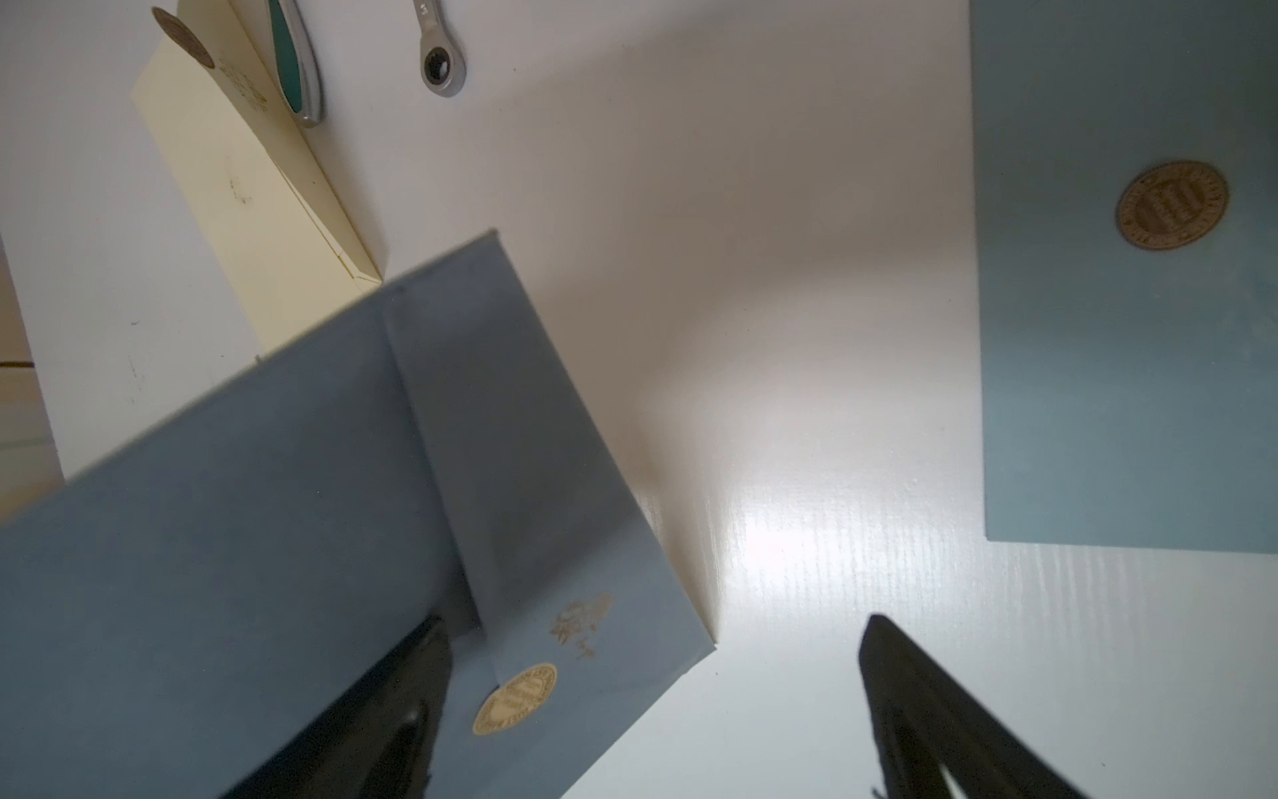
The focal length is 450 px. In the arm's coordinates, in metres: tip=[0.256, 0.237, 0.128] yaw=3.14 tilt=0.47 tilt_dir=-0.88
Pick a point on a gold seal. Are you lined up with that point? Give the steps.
Gold seal: pixel (512, 703)
Where the gripper would land: (734, 479)
Error right in the image ≈ -0.042 m
Error up in the image ≈ -0.030 m
Image right, in the arm's axes = (cos(yaw), sin(yaw)) = (cos(3.14), sin(3.14)) = (-1.000, 0.002)
Image up, in the arm's axes = (-sin(yaw), cos(yaw)) = (-0.002, -1.000)
Move = error right · image right + error up · image up = -0.042 · (-1.000, 0.002) + (-0.030) · (-0.002, -1.000) = (0.042, 0.030) m
Goal = tip + move = (0.256, 0.237) + (0.042, 0.030) = (0.298, 0.267) m
Distance to move = √(0.042² + 0.030²) = 0.052 m
Lined up (within 0.02 m)? 0.052 ≥ 0.02, so no
